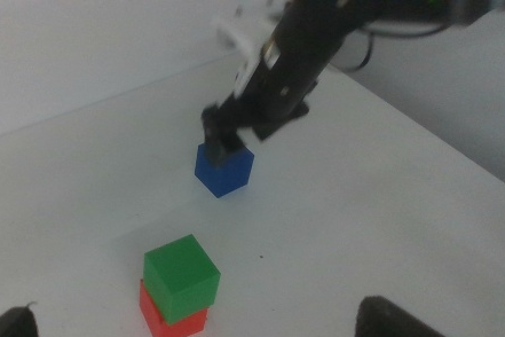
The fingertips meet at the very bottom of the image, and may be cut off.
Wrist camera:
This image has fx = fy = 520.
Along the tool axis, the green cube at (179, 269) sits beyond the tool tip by 29.6 cm.
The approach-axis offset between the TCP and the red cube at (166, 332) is 31.1 cm.
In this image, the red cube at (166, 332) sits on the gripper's left.
